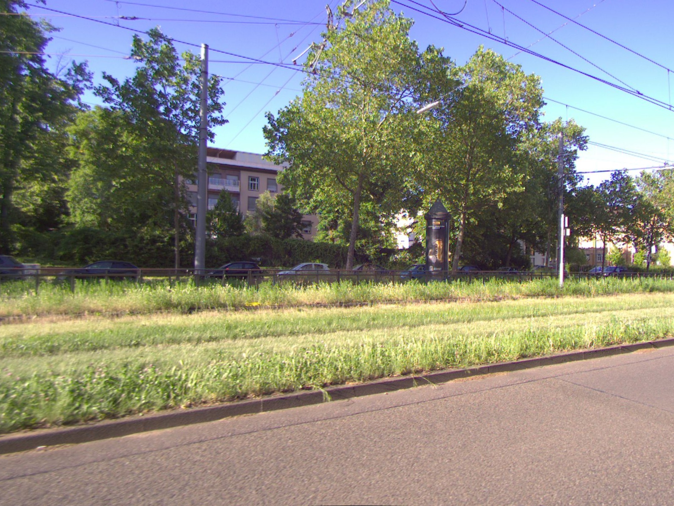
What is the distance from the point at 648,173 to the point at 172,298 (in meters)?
50.6

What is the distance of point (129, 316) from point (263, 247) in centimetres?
3083

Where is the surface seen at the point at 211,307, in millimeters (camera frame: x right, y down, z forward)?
(-3041, 1270, 10302)

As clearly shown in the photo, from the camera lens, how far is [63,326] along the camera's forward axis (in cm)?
776

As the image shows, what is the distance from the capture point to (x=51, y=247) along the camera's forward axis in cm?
3352

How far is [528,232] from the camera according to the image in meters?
45.5

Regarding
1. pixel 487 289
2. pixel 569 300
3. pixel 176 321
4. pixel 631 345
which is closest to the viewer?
pixel 631 345

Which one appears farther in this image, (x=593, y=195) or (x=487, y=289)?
(x=593, y=195)

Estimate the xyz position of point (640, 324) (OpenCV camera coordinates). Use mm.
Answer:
(5779, 1315, 7556)

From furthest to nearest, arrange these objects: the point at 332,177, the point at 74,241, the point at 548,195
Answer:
the point at 548,195 > the point at 74,241 > the point at 332,177

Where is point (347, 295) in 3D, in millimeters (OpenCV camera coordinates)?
(325, 1220, 12405)

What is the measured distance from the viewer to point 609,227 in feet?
121

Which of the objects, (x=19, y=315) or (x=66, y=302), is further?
(x=66, y=302)

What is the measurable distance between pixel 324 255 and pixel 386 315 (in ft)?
109

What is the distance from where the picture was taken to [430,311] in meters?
9.64

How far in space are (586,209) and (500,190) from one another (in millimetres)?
11998

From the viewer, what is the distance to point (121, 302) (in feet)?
32.0

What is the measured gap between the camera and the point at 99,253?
1286 inches

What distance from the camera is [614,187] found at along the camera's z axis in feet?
127

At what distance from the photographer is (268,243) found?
3980cm

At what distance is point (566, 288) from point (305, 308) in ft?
39.5

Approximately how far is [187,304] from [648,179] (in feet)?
159

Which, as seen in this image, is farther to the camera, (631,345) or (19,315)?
(19,315)
